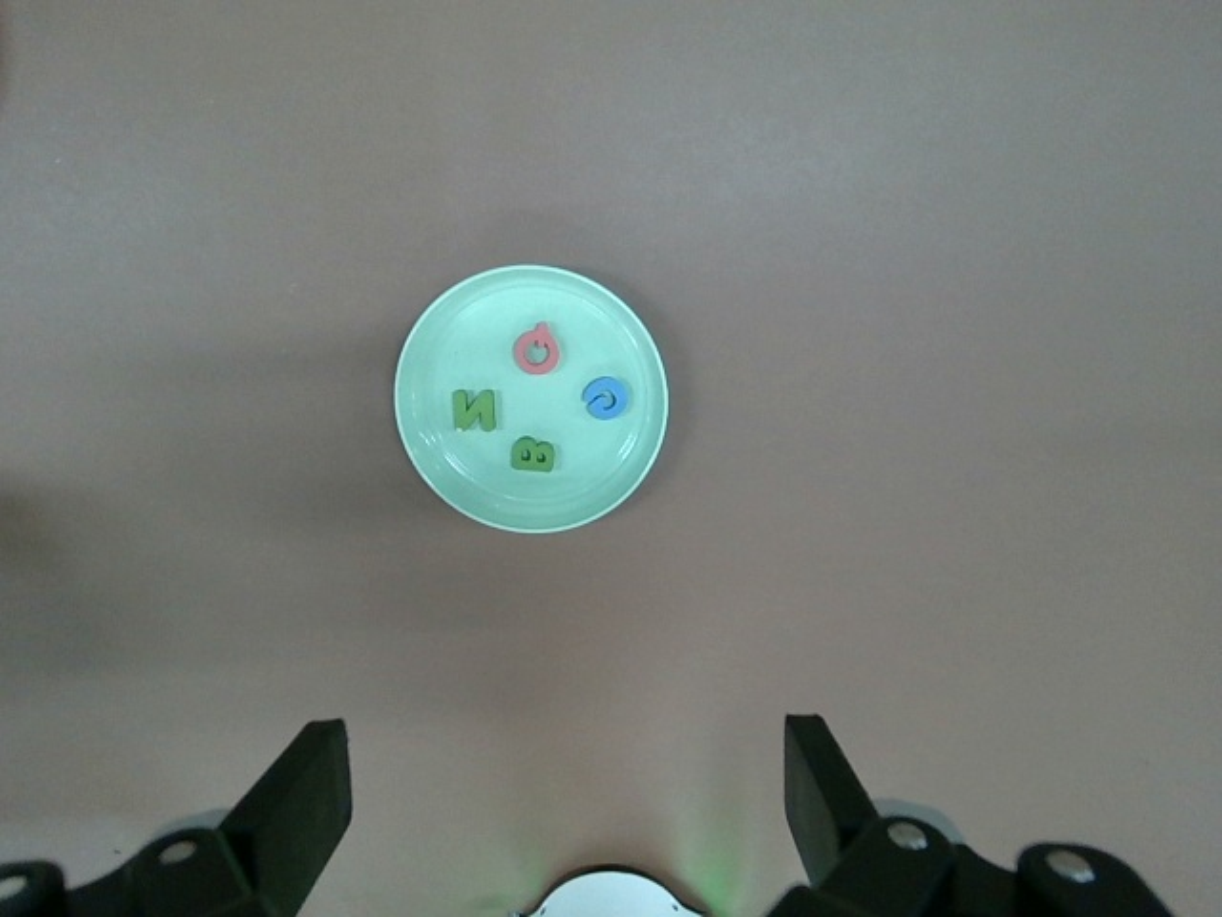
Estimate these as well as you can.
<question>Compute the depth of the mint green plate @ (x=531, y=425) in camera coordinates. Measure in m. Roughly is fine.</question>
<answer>0.56 meters</answer>
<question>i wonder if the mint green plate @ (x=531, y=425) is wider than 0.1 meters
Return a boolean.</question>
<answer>True</answer>
